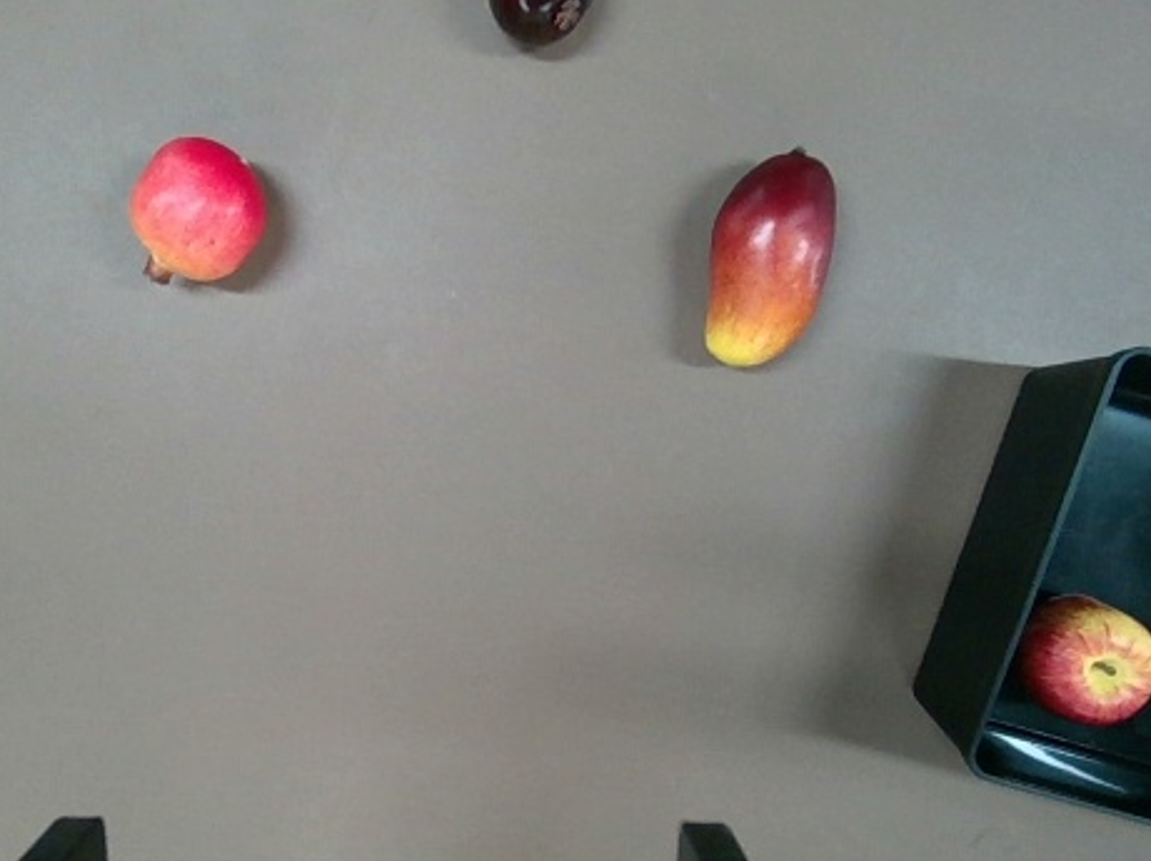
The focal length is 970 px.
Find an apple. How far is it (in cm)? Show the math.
Position in the image: (1094, 657)
Edges: (1068, 717), (1112, 608)
Apparent size = sqrt((1112 - 1068)**2 + (717 - 608)**2) = 118 px
Actual size ~ 6.7 cm
Distance = focal length * actual size / apparent size = 970 * 6.7 / 118 = 55.1 cm
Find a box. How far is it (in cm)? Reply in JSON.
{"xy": [1032, 575], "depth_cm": 50.8}
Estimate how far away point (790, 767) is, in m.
0.64
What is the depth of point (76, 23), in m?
0.59
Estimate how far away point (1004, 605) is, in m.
0.53
